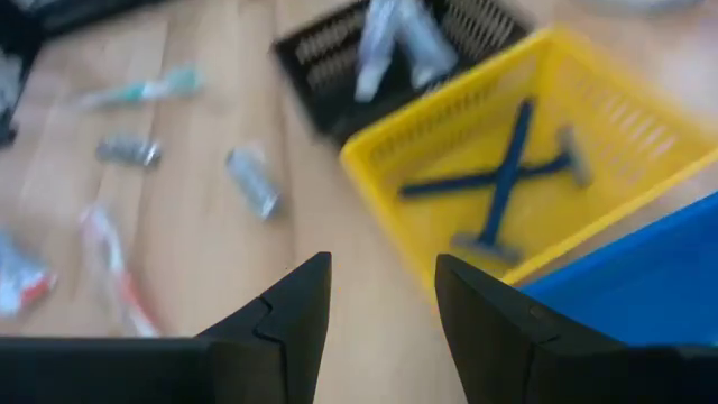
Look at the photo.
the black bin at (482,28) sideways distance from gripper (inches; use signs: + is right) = 3
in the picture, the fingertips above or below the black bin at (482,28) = below
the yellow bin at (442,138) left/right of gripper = right
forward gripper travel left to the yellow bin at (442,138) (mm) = 146
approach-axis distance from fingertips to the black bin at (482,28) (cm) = 20
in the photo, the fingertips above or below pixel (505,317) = above
